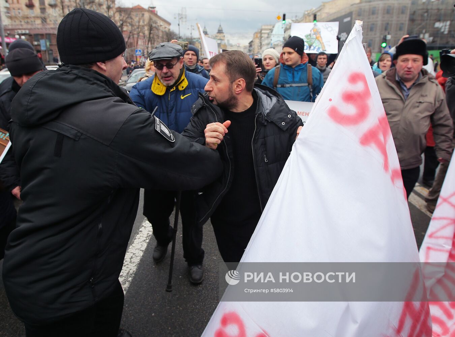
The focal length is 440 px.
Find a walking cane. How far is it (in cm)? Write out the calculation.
Position in the image: (173, 240)
Opposite edges: (169, 291), (179, 190)
Span in the image = sqrt((179 - 169)^2 + (291 - 190)^2) = 101 px
Actual span: about 66.3 cm
Distance from the camera = focal length * actual span / span in the image = 440 * 66.3 / 101 = 288.8 cm
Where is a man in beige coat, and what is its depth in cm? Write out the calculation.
Position in the image: (414, 109)
Opposite edges: (405, 39), (408, 196)
Span in the image = sqrt((408 - 405)^2 + (196 - 39)^2) = 157 px
Actual span: about 121.4 cm
Distance from the camera = focal length * actual span / span in the image = 440 * 121.4 / 157 = 340.2 cm
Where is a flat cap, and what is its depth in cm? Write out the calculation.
Position in the image: (166, 51)
Opposite edges: (148, 54), (182, 49)
Span in the image = sqrt((182 - 148)^2 + (54 - 49)^2) = 34 px
Actual span: about 25.5 cm
Distance from the camera = focal length * actual span / span in the image = 440 * 25.5 / 34 = 330.0 cm
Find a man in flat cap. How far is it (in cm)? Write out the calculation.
Position in the image: (177, 117)
Opposite edges: (166, 42), (191, 282)
Span in the image = sqrt((191 - 166)^2 + (282 - 42)^2) = 241 px
Actual span: about 182.8 cm
Distance from the camera = focal length * actual span / span in the image = 440 * 182.8 / 241 = 333.7 cm
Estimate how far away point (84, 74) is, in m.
1.98
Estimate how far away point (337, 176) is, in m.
1.95
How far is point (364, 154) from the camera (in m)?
1.97
